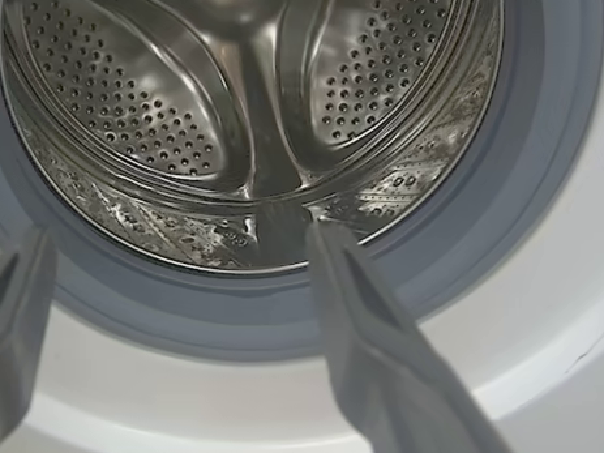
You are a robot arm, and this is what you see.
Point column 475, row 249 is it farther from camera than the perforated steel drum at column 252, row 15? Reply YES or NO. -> NO
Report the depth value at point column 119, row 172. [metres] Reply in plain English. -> The camera is separated from point column 119, row 172 by 0.750 metres.
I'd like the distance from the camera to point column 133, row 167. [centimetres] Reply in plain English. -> In this image, the depth of point column 133, row 167 is roughly 75.4 centimetres.
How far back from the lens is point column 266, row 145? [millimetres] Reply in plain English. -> From the lens, point column 266, row 145 is about 761 millimetres away.
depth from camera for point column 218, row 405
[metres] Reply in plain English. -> Seen from the camera, point column 218, row 405 lies at a depth of 0.429 metres.
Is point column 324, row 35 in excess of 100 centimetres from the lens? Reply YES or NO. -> NO
